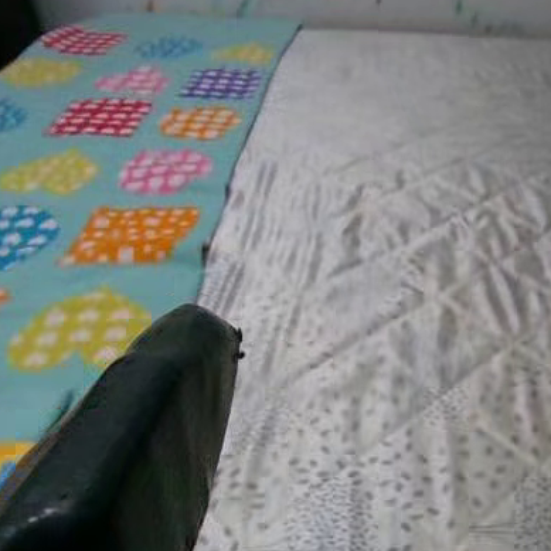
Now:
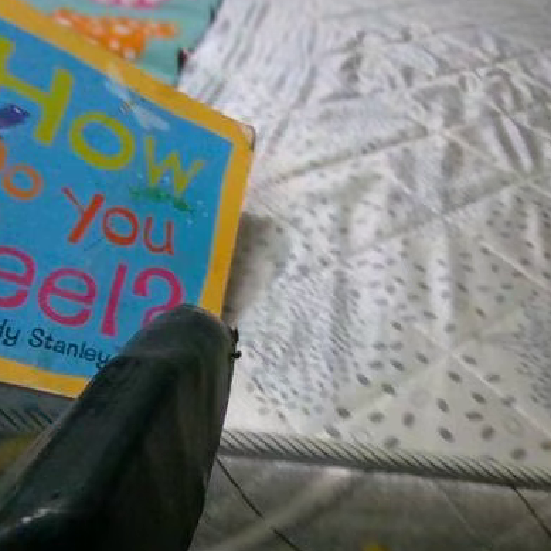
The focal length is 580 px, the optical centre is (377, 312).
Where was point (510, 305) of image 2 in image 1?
[503, 490]
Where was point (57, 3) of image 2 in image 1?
[96, 201]
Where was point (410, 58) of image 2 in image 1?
[404, 210]
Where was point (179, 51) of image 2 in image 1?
[202, 241]
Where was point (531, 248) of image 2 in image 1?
[521, 422]
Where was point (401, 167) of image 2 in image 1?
[402, 345]
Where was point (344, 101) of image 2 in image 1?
[349, 272]
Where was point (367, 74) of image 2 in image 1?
[368, 235]
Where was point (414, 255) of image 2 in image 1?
[417, 446]
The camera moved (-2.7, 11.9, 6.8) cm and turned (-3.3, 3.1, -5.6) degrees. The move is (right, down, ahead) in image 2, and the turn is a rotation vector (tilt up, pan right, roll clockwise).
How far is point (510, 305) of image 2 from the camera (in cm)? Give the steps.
In image 1: (503, 490)
Lens distortion: small
With the camera's turn undone = (503, 490) rotated by (3.3, -3.1, 5.6) degrees = (453, 462)
Shift in y = 462 - 305 = 157 px
Pixels from centre = 462 - 312 = 150 px
Depth = (focal length * move down - pixels from centre * move ahead) / shift = (580 * 11.9 - 150 * 6.8) / 157 = (6902 - 1020) / 157 = 5882 / 157 = 37.5 cm
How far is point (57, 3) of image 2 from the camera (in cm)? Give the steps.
In image 1: (96, 201)
Lens distortion: small
With the camera's turn undone = (96, 201) rotated by (3.3, -3.1, 5.6) degrees = (66, 133)
Shift in y = 133 - 3 = 130 px
Pixels from centre = 133 - 312 = -179 px
Depth = (focal length * move down - pixels from centre * move ahead) / shift = (580 * 11.9 - (-179) * 6.8) / 130 = (6902 - (-1217.2)) / 130 = 8119.2 / 130 = 62.5 cm
